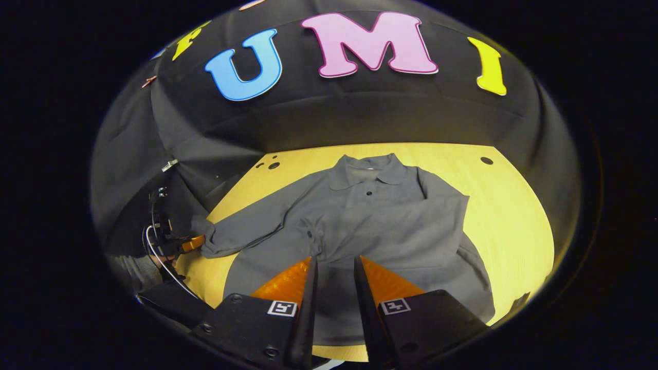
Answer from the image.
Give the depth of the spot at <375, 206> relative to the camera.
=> about 36.6 centimetres
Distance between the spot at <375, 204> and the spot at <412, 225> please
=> about 11.6 centimetres
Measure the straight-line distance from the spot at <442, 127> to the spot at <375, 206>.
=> about 45.0 centimetres
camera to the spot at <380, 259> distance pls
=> about 24.1 centimetres
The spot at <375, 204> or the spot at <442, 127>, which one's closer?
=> the spot at <375, 204>
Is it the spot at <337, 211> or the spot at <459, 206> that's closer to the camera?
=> the spot at <459, 206>
